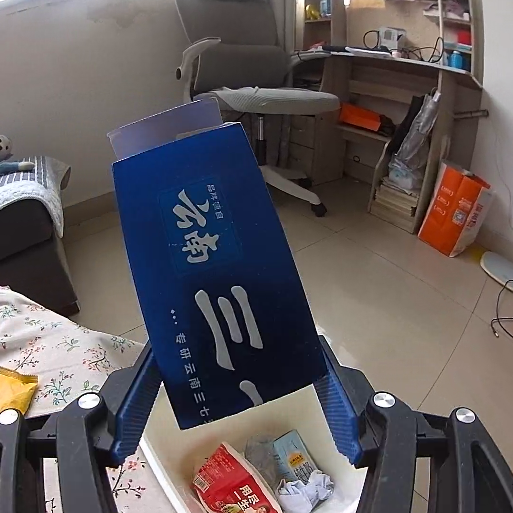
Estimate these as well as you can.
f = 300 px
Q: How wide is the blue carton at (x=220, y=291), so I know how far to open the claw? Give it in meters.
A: About 0.054 m across.
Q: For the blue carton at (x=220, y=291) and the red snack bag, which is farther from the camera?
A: The red snack bag, it's more distant.
